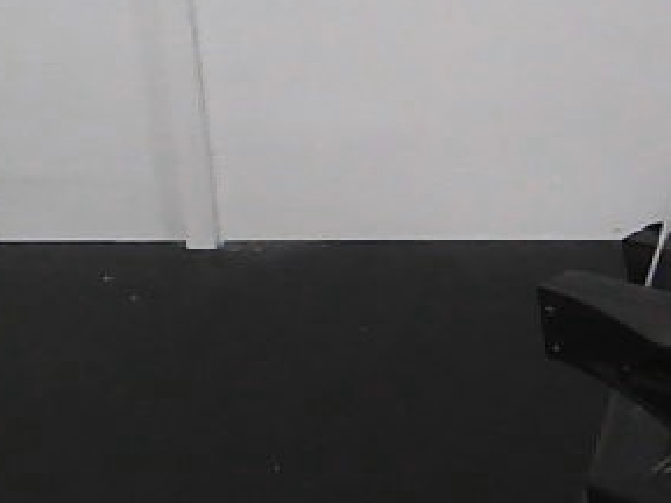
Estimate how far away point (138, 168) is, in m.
0.981
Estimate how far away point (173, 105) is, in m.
0.947
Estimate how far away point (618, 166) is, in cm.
98.0
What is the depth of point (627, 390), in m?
0.274
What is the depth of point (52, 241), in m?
1.013
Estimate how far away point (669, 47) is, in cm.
93.1
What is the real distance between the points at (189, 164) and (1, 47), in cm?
17.9
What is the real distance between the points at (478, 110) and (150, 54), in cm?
27.2
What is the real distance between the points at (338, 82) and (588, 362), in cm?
68.2
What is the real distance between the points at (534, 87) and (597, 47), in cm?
6.1
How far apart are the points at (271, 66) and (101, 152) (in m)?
0.171
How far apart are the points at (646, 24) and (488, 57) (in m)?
0.131
